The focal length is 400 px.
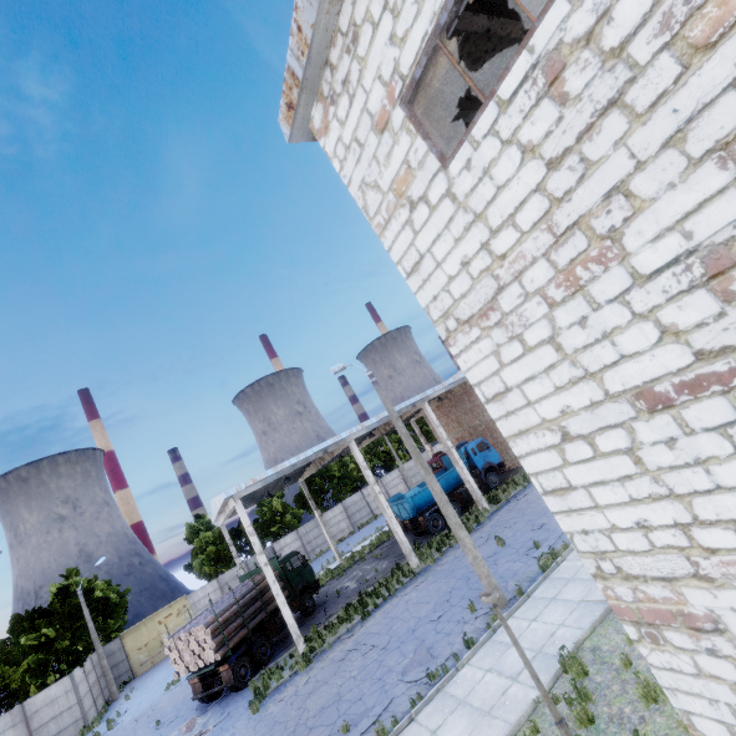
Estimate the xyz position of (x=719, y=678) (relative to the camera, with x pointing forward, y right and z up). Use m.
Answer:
(3.87, 3.38, -2.98)

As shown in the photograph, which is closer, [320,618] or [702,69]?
[702,69]

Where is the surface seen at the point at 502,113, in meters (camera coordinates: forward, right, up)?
(3.70, 1.26, 2.38)

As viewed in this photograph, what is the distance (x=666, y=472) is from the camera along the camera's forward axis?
3.61m

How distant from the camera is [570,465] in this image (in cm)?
441

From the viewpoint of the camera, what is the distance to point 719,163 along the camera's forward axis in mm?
2653

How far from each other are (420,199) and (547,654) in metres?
11.0

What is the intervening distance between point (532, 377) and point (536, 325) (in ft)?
2.01

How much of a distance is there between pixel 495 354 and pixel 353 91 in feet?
12.7

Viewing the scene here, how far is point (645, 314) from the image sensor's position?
3311mm

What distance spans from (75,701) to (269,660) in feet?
61.1

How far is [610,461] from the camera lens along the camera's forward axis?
401 cm

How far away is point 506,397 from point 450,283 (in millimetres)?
1560

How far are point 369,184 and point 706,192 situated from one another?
12.7ft

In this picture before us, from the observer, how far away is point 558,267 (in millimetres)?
3768

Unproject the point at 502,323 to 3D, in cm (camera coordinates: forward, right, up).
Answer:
(450, 152, 51)

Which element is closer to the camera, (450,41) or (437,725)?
(450,41)

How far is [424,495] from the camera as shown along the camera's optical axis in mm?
26648

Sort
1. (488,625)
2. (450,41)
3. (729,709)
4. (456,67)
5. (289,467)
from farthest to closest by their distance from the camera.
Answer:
(289,467) > (488,625) > (456,67) > (450,41) > (729,709)

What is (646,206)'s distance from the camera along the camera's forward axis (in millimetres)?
3050

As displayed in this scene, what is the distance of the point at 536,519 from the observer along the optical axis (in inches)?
743

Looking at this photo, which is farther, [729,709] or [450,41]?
[450,41]

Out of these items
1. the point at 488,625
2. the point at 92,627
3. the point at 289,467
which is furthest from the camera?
the point at 92,627
